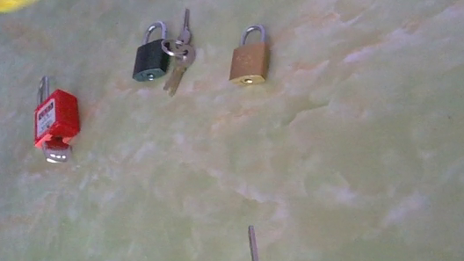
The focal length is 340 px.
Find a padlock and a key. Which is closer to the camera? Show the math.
Padlock: at (250, 61), depth ≈ 22.3 cm
Key: at (183, 61), depth ≈ 26.4 cm
Depths: 22.3 < 26.4
Answer: padlock
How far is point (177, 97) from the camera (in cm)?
26.1
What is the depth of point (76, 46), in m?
0.369
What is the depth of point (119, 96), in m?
0.300
